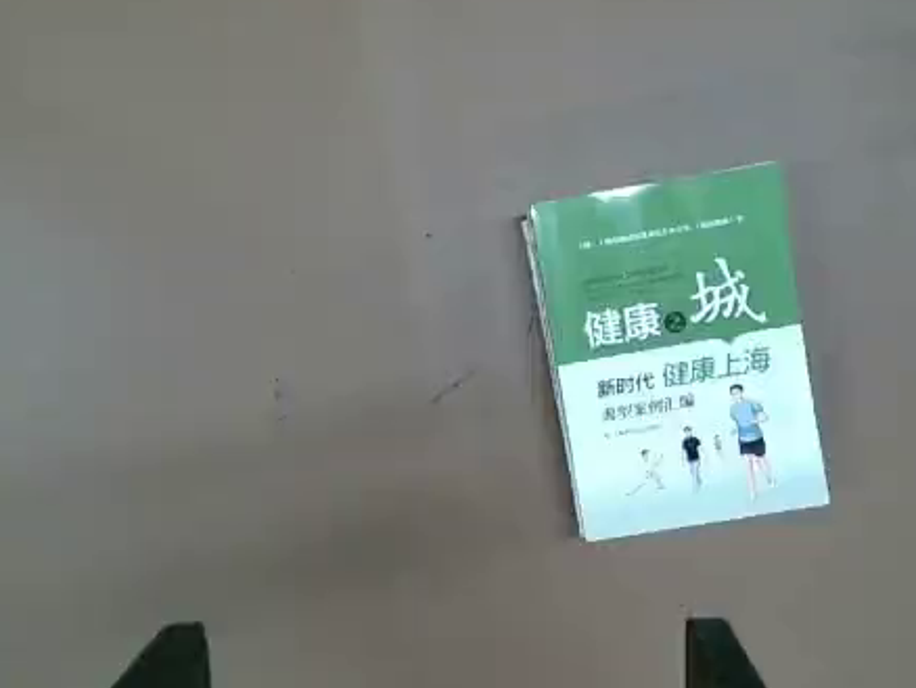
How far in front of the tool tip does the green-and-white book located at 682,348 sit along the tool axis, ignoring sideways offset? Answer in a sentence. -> Moving straight along its axis, the tool tip reaches the level of the green-and-white book located at 682,348 after 40.8 centimeters.
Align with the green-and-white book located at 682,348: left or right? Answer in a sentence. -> The green-and-white book located at 682,348 is positioned to the gripper's right.
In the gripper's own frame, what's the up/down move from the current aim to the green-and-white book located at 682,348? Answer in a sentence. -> In the eye-in-hand camera, the up/down gap between the gripper's aim and the green-and-white book located at 682,348 is 0.2 centimeters up.
